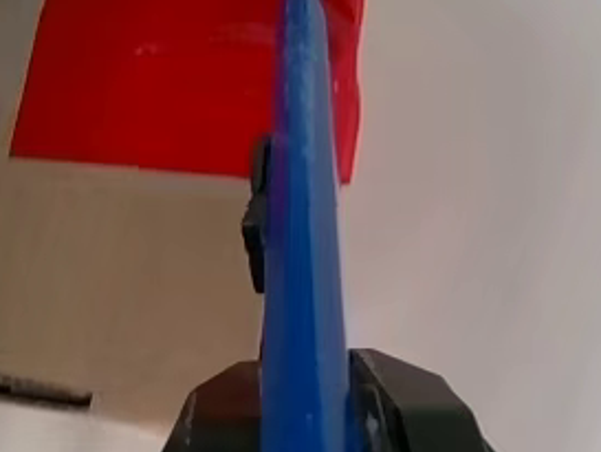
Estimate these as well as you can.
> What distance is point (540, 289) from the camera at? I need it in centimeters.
21.5 centimetres.
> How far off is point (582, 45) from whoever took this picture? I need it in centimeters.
22.0 centimetres.
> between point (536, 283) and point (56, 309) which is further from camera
Point (536, 283).
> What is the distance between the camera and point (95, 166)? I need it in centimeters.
15.6 centimetres.
